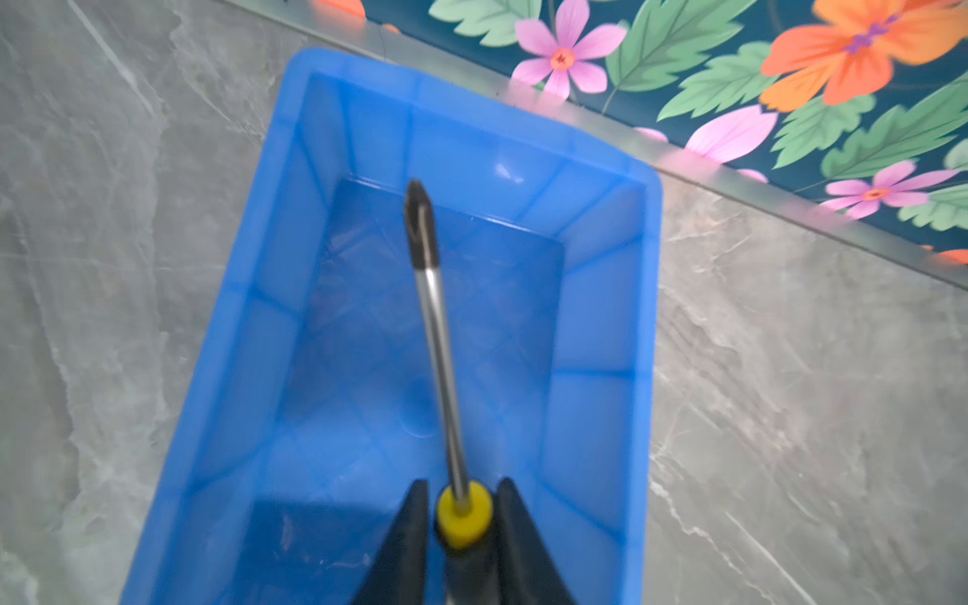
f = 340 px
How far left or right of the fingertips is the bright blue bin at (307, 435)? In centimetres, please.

left: 6.4 centimeters

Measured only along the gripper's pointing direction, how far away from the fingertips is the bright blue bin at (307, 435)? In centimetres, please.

3.9 centimeters

